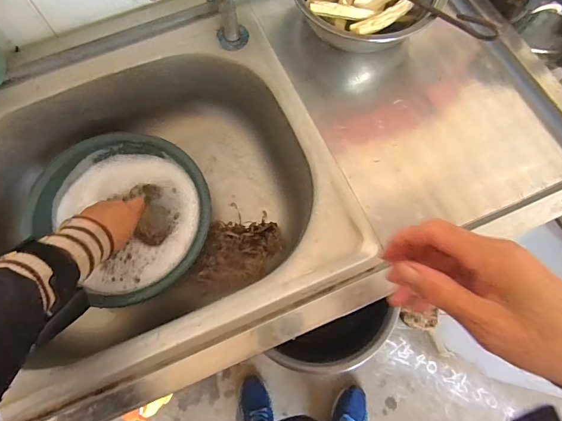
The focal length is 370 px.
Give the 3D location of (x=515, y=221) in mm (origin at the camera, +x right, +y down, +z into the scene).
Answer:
(241, 10, 407)

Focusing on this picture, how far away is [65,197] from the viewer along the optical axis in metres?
0.502

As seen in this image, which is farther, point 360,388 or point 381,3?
point 360,388

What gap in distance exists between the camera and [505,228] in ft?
1.321

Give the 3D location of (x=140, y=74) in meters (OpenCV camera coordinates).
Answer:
(-0.198, -0.190, 0.484)

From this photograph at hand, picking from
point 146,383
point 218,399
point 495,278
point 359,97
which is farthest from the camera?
point 218,399

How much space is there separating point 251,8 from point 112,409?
1.616 ft

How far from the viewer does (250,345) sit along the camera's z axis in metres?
0.362

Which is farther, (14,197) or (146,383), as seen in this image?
(14,197)

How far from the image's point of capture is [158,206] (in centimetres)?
51.8

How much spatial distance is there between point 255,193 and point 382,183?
0.211 metres

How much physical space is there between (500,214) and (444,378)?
35.27 inches

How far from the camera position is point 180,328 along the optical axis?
0.373 m

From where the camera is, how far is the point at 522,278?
21.4 centimetres

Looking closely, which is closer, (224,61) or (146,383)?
(146,383)

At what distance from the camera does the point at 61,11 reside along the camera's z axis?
0.424 meters

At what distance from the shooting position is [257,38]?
1.544 feet

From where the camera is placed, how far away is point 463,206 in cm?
42.3

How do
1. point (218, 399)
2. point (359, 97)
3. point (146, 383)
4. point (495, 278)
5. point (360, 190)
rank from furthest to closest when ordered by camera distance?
point (218, 399)
point (359, 97)
point (360, 190)
point (146, 383)
point (495, 278)

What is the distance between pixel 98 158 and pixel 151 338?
0.951 ft

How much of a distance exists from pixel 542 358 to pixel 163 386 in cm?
29.4

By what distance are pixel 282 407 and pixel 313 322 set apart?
0.828 metres

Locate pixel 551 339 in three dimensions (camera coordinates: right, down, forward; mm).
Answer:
(137, 65, 206)
